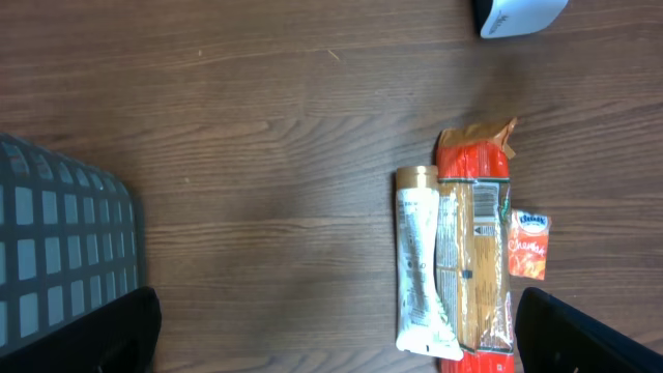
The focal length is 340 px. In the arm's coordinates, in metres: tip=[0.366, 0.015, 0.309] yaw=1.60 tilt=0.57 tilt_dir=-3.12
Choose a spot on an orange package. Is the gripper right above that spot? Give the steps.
Orange package: at (530, 226)
Going straight down, the gripper lands at: (330, 244)
Offset right in the image ≈ 0.228 m
Offset up in the image ≈ 0.024 m
Image right, in the arm's axes = (cos(yaw), sin(yaw)) = (cos(1.60), sin(1.60)) = (-0.029, 1.000)
Image up, in the arm's axes = (-sin(yaw), cos(yaw)) = (-1.000, -0.029)
Move = offset right × image right + offset up × image up = 0.228 × (-0.029, 1.000) + 0.024 × (-1.000, -0.029) = (-0.031, 0.227) m
Goal = tip + move = (0.366, 0.015) + (-0.031, 0.227) = (0.335, 0.242) m
Length of the move = √((-0.031)² + 0.227²) = 0.229 m
Lined up (within 0.02 m)? 0.229 ≥ 0.02, so no
